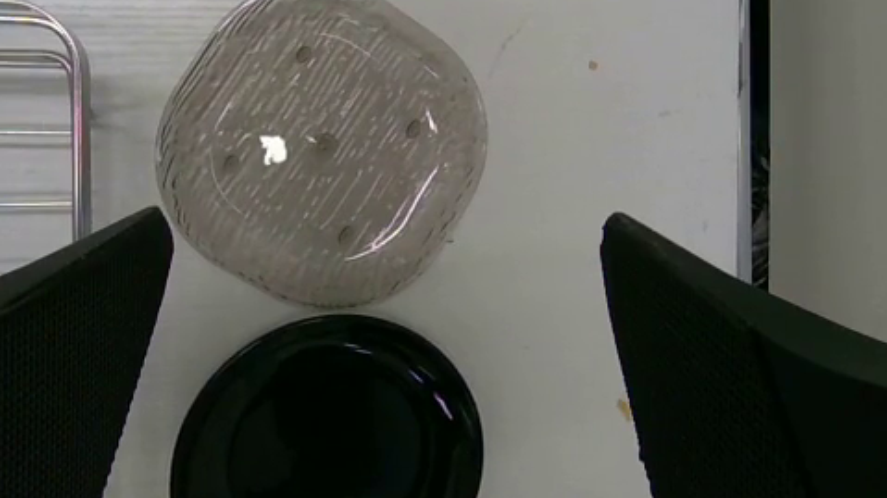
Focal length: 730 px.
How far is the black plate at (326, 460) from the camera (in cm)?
35.3
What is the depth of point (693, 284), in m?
0.102
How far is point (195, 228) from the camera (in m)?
0.341
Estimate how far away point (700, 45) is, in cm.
40.7
